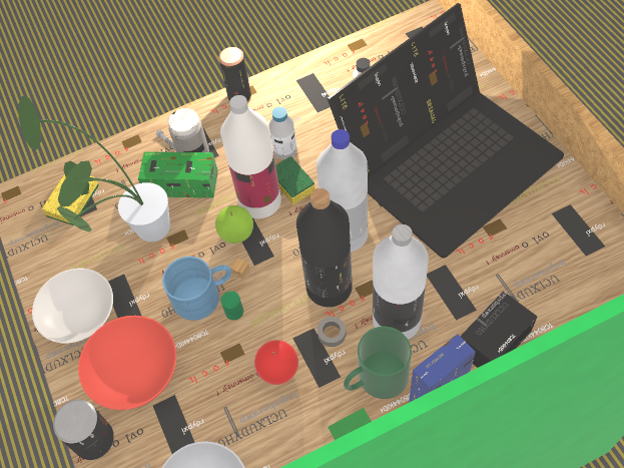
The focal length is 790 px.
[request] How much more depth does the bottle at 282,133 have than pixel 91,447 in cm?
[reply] about 28 cm
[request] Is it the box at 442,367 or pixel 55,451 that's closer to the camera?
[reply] the box at 442,367
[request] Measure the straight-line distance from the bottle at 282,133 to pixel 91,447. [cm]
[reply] about 70 cm
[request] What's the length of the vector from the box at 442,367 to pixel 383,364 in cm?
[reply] about 20 cm
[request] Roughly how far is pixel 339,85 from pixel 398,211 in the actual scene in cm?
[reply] about 36 cm
